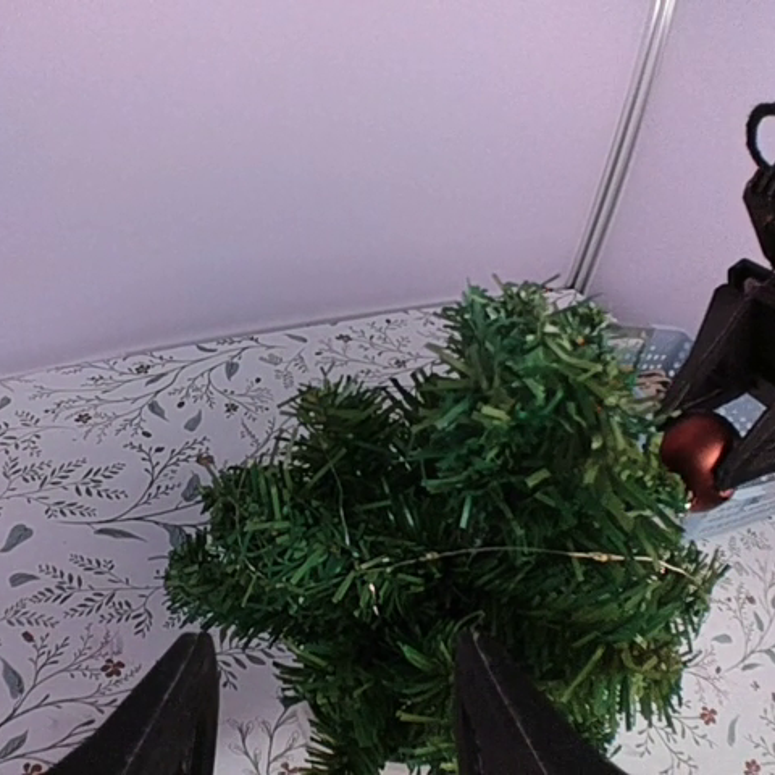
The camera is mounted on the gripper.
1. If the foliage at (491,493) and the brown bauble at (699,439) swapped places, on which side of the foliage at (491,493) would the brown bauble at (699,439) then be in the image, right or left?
left
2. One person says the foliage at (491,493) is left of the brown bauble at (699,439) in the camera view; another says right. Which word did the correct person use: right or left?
left
